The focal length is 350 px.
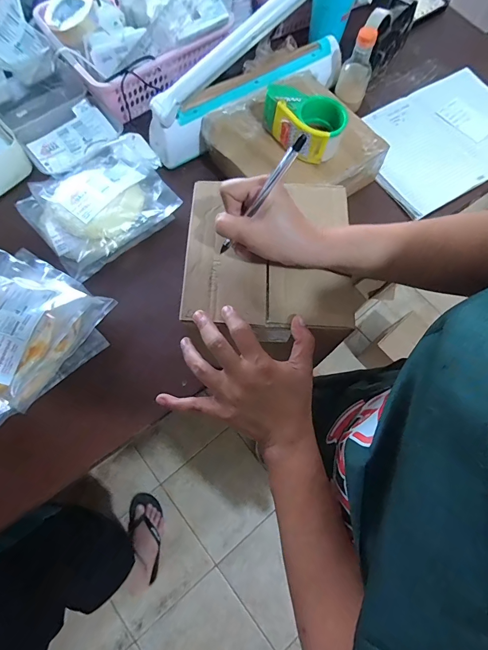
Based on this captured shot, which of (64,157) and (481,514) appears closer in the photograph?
(481,514)

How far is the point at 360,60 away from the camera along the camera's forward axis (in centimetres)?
65.4

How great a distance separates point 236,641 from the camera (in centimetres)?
102.1

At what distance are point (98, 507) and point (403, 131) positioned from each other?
127.9 centimetres

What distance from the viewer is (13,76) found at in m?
0.692

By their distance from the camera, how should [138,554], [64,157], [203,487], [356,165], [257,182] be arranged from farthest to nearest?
[203,487] > [138,554] > [64,157] > [356,165] > [257,182]

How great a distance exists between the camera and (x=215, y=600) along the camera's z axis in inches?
41.44

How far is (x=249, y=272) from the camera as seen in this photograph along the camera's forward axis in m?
0.369

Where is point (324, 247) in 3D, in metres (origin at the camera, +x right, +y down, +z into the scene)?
(0.075, -0.073, 0.326)

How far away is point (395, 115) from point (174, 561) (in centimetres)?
131.4

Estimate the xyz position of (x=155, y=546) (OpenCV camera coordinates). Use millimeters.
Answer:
(-270, 670, 1057)

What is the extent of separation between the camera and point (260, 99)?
2.013 ft

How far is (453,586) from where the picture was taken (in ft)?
0.525

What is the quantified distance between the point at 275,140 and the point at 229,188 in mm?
351

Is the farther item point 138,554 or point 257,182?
point 138,554

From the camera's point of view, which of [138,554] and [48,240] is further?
[138,554]

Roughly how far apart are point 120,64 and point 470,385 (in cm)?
75.7

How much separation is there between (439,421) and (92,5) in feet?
2.829

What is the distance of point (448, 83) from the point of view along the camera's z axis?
74.0cm

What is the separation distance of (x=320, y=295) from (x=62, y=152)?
59.0 centimetres

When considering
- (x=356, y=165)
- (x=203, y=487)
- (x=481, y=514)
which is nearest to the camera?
(x=481, y=514)

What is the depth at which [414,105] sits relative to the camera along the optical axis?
71.2cm

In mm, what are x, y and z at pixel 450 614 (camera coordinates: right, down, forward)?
(94, 133, 160)
